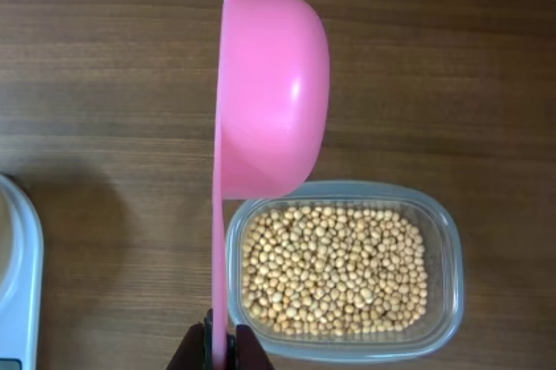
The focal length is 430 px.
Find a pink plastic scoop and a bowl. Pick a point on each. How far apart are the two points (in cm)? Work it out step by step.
Pink plastic scoop: at (274, 50), depth ≈ 11.7 cm
Bowl: at (366, 348), depth ≈ 29.0 cm
Difference across the image ≈ 16.8 cm
Depth difference = 29.0 − 11.7 = 17.3 cm
Distance = √(difference across the image² + depth difference²) = √(16.8² + 17.3²) = 24.1 cm
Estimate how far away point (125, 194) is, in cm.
38.4
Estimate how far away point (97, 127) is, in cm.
39.6
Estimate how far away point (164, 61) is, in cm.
40.4
